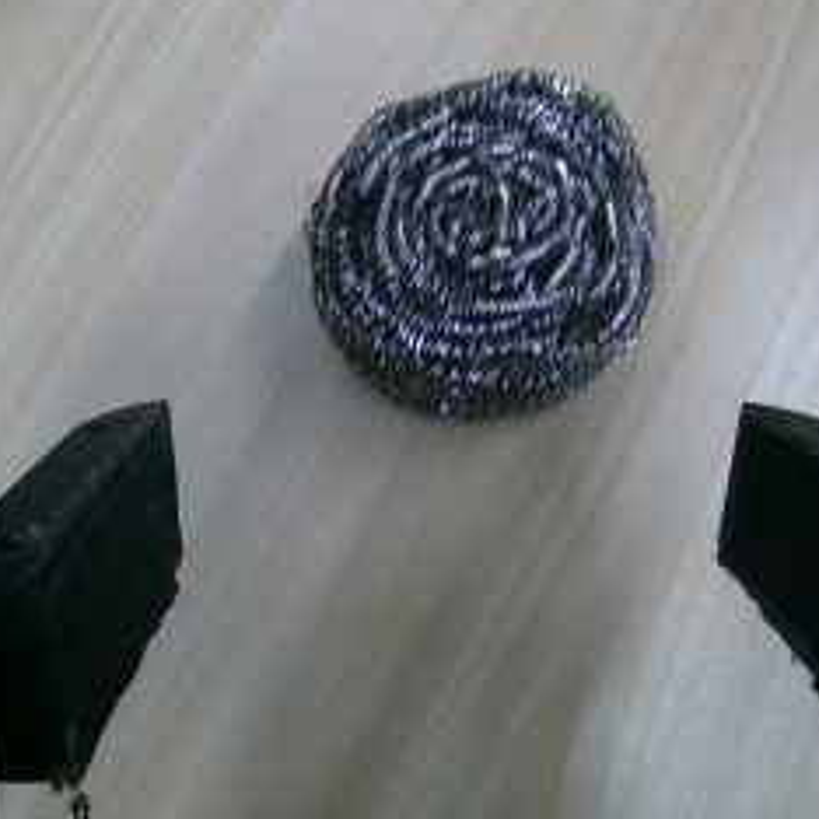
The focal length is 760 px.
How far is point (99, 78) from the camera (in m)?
0.17
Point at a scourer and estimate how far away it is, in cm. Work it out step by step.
Pixel: (484, 243)
Edges: (311, 288), (653, 212)
Span in pixels = √((653 − 311)² + (288 − 212)²) = 350 px
Physical span ≈ 5.6 cm
Depth = focal length × physical span ÷ span in pixels = 760 × 5.6 ÷ 350 = 12.2 cm
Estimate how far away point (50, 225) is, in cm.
16.5
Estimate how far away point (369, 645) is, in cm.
14.3
